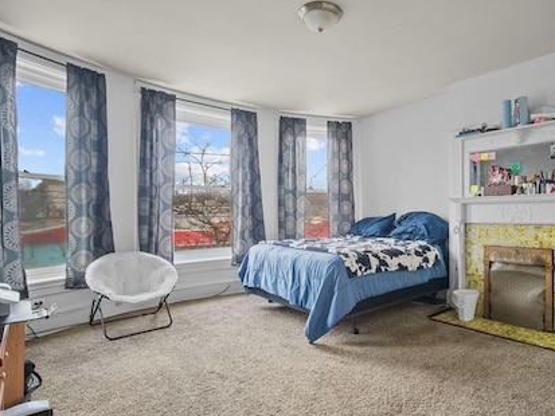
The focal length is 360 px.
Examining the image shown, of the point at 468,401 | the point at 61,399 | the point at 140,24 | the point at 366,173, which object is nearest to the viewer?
the point at 468,401

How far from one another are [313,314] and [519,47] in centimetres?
291

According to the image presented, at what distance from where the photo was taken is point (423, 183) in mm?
4457

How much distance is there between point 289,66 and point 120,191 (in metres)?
2.23

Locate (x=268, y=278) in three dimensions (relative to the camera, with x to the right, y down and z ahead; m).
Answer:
(-0.06, 0.74, 3.74)

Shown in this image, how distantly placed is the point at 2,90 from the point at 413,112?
4265 mm

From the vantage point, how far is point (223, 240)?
4977mm

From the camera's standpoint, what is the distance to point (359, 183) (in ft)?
18.2

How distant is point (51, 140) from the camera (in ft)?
12.6

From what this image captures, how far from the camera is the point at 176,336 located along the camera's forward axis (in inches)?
129

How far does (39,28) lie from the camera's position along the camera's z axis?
10.1ft

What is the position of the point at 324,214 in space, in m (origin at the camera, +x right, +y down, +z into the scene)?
(0.78, 0.10, 5.55)

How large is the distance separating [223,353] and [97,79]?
2913 mm

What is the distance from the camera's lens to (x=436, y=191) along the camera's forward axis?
14.1 feet

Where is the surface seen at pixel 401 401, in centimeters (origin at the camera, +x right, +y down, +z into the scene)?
(71, 110, 193)

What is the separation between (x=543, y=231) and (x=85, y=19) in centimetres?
415

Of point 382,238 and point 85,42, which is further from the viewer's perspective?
point 382,238

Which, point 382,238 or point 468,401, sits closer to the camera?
point 468,401

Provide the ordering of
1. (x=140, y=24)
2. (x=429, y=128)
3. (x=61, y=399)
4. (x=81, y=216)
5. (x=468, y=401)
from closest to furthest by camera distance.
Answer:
(x=468, y=401) < (x=61, y=399) < (x=140, y=24) < (x=81, y=216) < (x=429, y=128)

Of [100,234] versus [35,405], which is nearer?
[35,405]

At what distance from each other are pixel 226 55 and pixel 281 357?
2645 millimetres

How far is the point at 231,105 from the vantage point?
16.0 feet

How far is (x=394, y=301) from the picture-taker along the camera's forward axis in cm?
329
